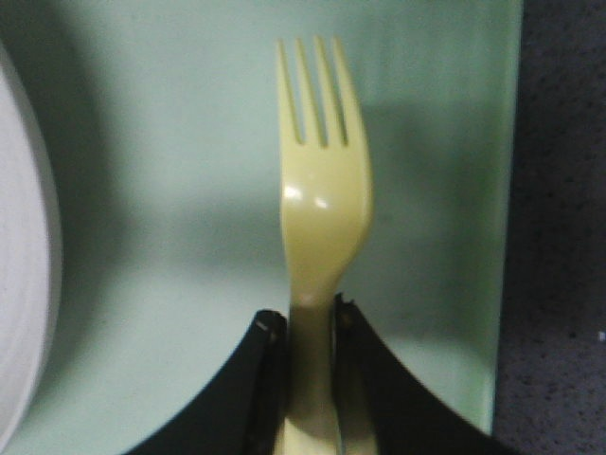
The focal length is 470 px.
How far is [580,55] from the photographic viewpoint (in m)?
0.137

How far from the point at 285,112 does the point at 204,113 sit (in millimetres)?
39

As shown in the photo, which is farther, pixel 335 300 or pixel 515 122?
pixel 515 122

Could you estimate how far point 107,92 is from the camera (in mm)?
148

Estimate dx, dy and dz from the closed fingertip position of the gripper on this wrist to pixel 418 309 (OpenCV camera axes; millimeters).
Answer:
(36, -1, 37)

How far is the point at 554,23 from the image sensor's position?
13.7 centimetres

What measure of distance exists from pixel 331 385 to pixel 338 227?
0.035m

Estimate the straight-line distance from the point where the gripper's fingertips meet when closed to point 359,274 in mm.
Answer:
42

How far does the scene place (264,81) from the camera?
14.3 centimetres

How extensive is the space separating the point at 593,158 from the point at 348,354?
0.342 ft

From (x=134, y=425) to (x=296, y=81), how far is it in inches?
5.25

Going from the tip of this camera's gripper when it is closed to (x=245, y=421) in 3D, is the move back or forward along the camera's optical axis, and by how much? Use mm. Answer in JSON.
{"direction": "back", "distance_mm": 48}

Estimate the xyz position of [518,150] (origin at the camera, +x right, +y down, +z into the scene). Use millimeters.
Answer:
(67, -20, 144)

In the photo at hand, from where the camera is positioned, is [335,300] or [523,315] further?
[523,315]

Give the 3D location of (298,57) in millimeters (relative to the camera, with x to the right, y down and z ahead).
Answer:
(0, -44, 129)

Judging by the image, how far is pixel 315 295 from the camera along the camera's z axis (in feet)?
0.351

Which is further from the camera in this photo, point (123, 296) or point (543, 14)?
point (123, 296)

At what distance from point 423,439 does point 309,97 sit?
83 millimetres

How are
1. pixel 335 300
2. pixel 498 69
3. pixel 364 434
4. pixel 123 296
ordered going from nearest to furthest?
pixel 364 434, pixel 335 300, pixel 498 69, pixel 123 296

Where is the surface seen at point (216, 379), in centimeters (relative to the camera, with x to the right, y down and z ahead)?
(-1.5, 2.9, 8.2)

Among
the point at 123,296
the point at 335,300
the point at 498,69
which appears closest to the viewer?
the point at 335,300

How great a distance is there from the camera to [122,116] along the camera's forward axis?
0.149 m

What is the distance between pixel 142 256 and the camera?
0.517 feet

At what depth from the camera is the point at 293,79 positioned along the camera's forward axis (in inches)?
5.53

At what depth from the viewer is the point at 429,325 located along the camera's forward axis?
0.154m

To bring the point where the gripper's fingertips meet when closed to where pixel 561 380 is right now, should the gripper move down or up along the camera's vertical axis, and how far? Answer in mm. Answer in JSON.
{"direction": "down", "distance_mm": 23}

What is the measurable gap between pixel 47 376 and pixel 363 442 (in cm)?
13.9
